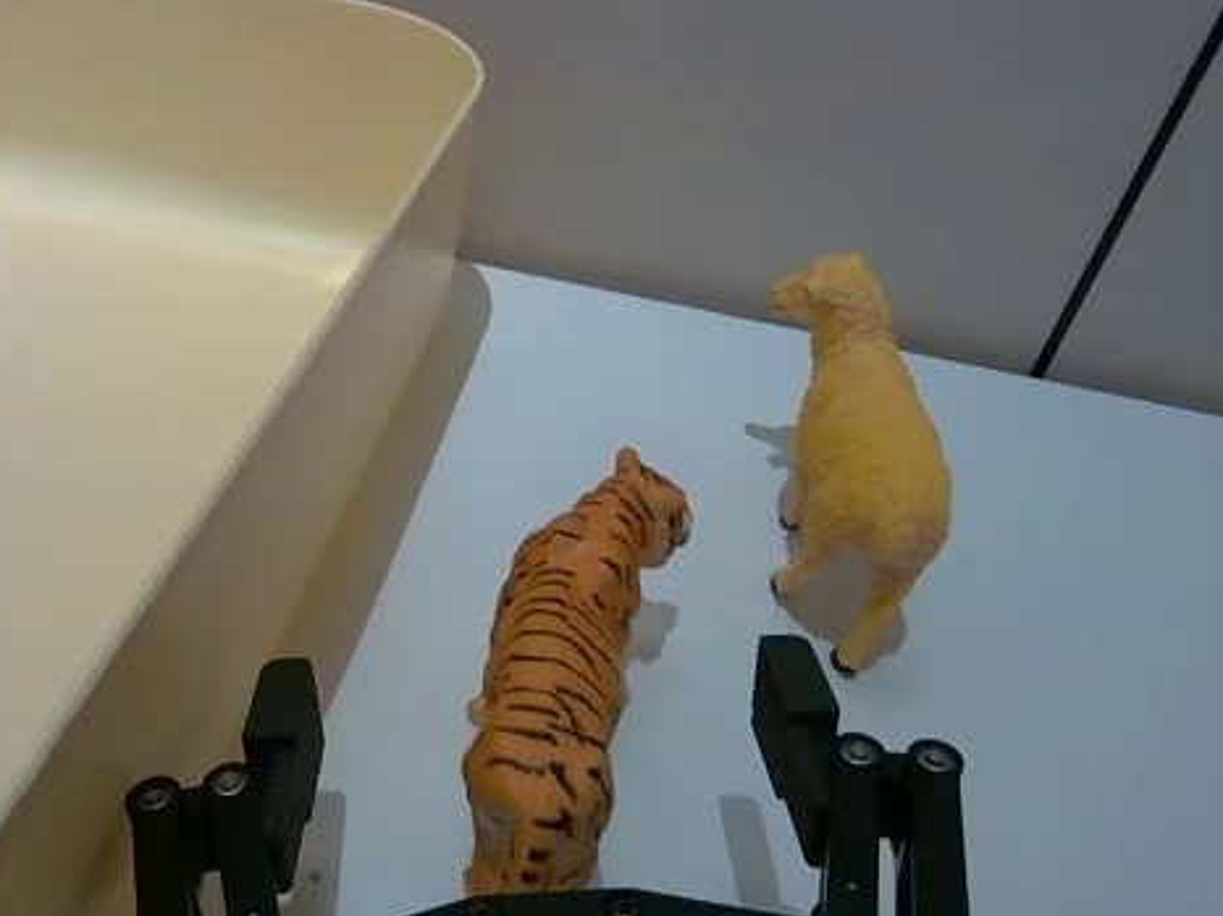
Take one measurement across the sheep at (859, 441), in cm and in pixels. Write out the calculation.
Real span ≈ 10.5 cm
Endpoints: (858, 255), (862, 665)
Span in the image = √((862 - 858)² + (665 - 255)²) = 410 px
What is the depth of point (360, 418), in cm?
22.5
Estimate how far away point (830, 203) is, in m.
0.341
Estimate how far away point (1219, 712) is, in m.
0.263
